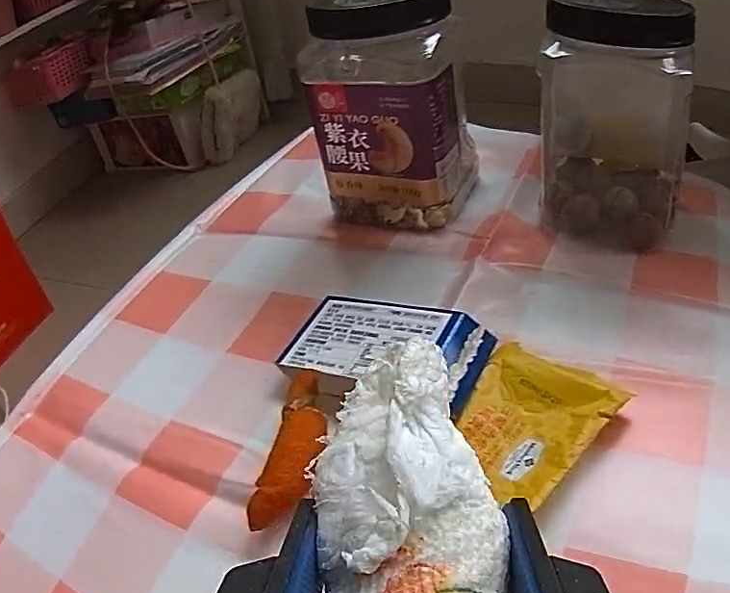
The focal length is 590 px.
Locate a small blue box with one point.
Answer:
[380, 335]

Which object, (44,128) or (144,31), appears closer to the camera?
(144,31)

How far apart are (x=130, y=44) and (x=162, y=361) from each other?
96.9cm

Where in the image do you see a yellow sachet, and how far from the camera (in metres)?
(538, 430), 0.264 metres

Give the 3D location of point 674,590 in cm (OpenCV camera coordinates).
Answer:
(12.6, 11.7, 19.6)

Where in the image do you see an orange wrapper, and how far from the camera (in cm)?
[288,459], 26.0 cm

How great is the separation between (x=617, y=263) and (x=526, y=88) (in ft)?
3.243

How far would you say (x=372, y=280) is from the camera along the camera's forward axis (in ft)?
1.270

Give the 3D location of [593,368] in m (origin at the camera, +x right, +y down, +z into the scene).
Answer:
(0.120, 0.036, 0.295)

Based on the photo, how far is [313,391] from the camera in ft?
0.984

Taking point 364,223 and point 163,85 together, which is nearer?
point 364,223

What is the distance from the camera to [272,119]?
138.6cm

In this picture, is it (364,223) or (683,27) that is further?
(364,223)

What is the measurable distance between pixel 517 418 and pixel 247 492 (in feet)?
0.449

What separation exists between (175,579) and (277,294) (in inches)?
7.96

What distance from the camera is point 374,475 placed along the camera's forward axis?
0.351 feet

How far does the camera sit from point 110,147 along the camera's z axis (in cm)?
135.2

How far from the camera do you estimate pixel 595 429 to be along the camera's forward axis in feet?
0.817

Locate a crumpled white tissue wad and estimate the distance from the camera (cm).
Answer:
(403,562), 9.8 cm

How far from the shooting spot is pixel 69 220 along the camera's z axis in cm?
123.7

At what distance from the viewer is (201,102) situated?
1191mm
